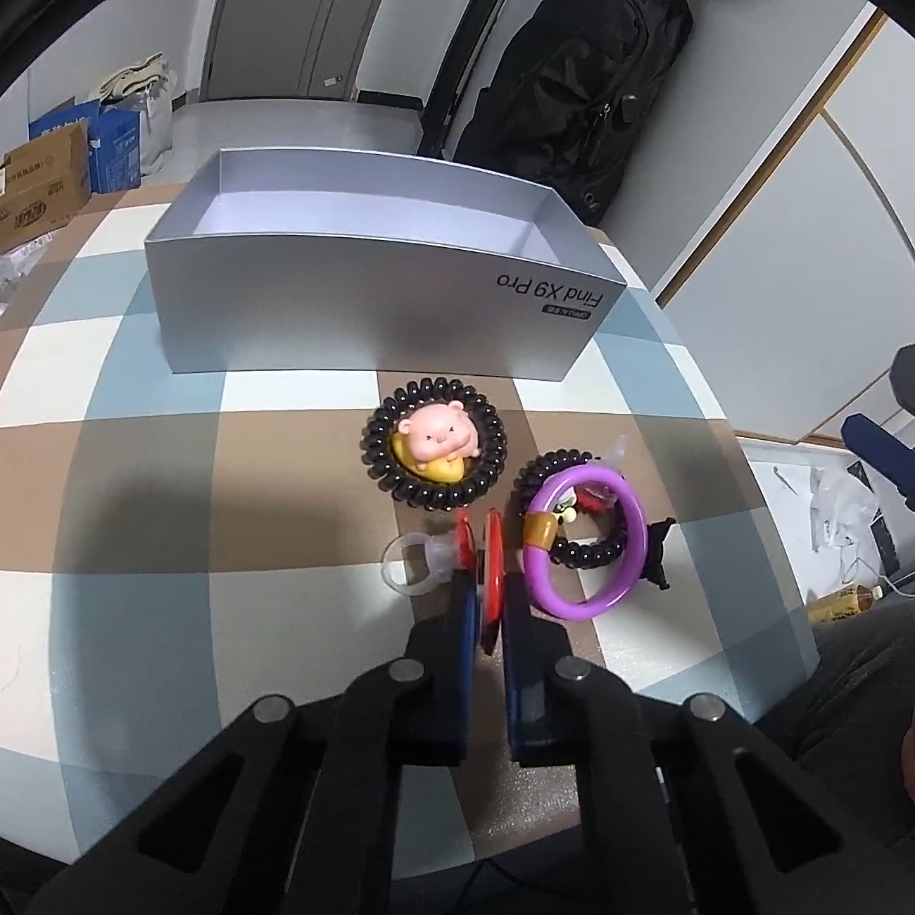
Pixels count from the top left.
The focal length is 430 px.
> For someone looking through this camera's viewfinder, is the grey box at pixel (287, 258) on their left or right?
left
> If the photo were rotated 180 degrees, which side would the grey box at pixel (287, 258) end up on, left or right?
right
